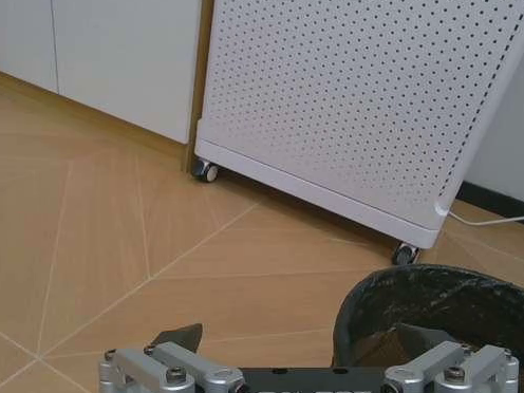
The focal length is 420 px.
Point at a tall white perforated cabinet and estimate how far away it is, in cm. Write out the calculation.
Location: (362, 94)
Edges: (213, 5), (489, 124)
Span in pixels = √((489 - 213)² + (124 - 5)²) = 301 px
True span ≈ 54.3 cm
Depth = focal length · true span / span in pixels = 420 · 54.3 / 301 = 75.8 cm
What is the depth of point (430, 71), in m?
0.669
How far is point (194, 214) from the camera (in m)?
0.844
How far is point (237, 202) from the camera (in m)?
0.921
